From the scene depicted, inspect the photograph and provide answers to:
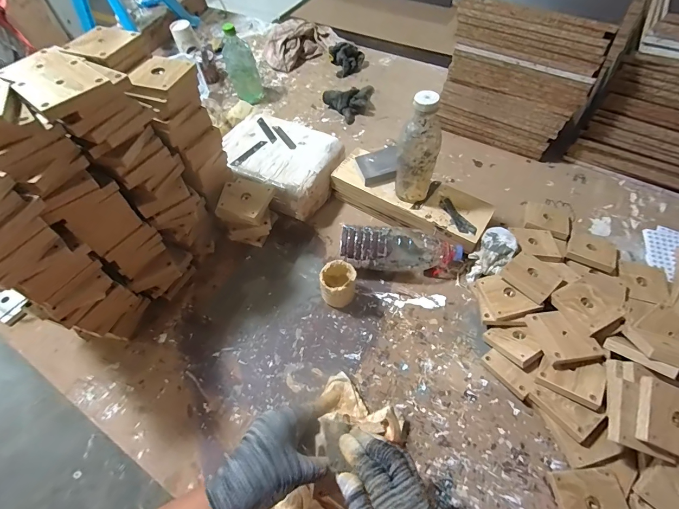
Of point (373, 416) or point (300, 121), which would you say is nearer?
point (373, 416)

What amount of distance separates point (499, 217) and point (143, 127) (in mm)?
712

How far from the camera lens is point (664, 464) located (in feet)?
1.48

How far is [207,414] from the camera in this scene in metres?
0.52

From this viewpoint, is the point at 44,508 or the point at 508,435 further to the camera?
the point at 44,508

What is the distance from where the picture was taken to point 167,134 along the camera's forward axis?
1.654ft

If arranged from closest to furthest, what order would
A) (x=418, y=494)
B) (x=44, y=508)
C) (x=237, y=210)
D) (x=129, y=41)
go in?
(x=418, y=494)
(x=129, y=41)
(x=237, y=210)
(x=44, y=508)

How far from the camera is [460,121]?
2.764ft

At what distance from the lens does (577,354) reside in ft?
1.68

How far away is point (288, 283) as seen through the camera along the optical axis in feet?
2.19

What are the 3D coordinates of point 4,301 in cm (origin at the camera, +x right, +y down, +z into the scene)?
(-62.9, 8.7, 60.9)

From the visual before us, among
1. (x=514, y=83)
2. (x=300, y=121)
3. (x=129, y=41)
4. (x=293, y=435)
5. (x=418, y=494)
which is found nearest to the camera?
(x=418, y=494)

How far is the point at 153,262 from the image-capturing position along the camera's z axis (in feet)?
1.90

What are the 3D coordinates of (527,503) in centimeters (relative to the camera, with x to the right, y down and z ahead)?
(26.6, 35.3, 46.5)

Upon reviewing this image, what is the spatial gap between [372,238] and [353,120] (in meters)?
0.47

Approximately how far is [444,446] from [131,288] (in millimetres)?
574

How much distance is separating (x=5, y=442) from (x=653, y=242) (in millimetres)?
2135

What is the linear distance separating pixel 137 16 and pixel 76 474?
166.0 cm

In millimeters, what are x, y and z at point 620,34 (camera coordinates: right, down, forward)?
(615, -480, 724)

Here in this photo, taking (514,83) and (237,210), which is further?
(514,83)

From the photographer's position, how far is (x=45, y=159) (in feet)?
1.28

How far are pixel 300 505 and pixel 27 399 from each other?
5.032 ft

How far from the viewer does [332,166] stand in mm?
746
